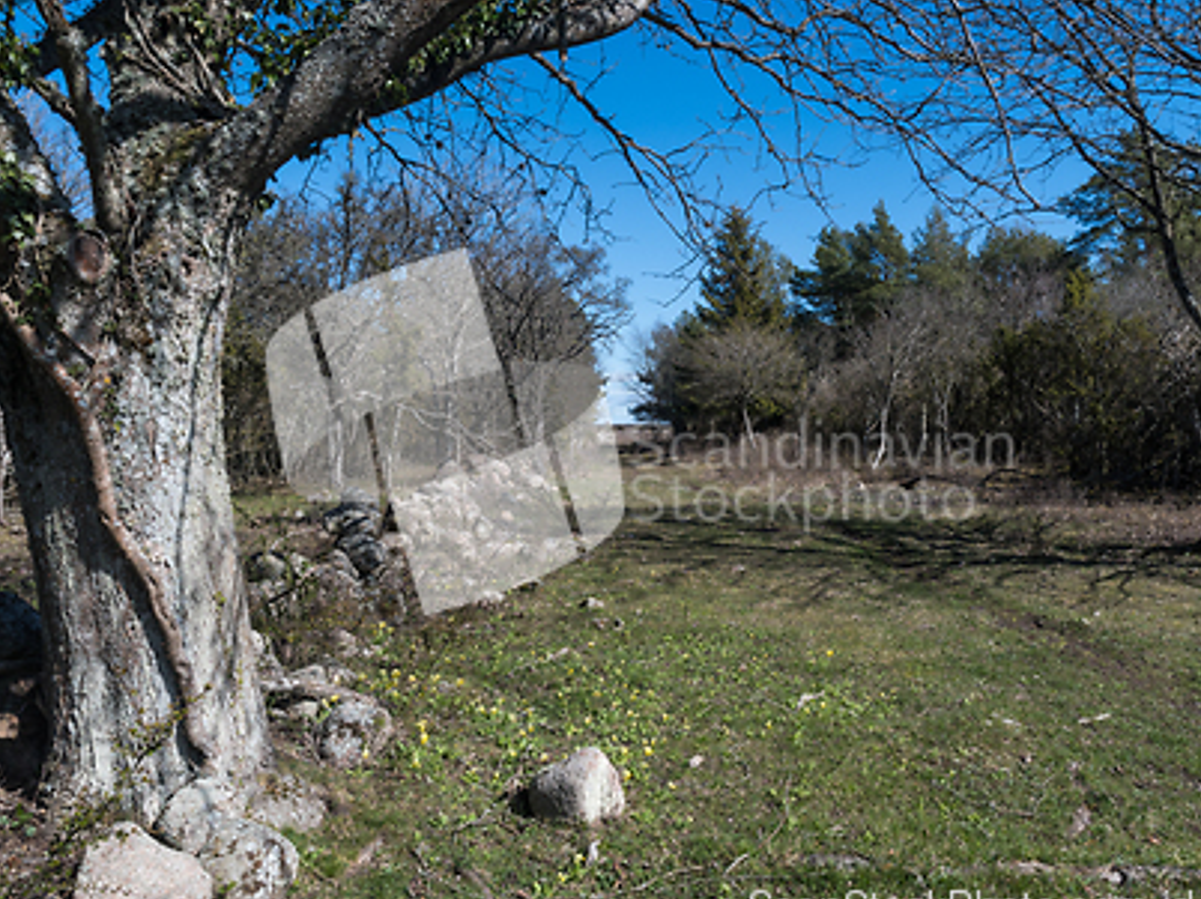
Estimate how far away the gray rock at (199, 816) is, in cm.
294.1
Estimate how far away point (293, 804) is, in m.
3.344
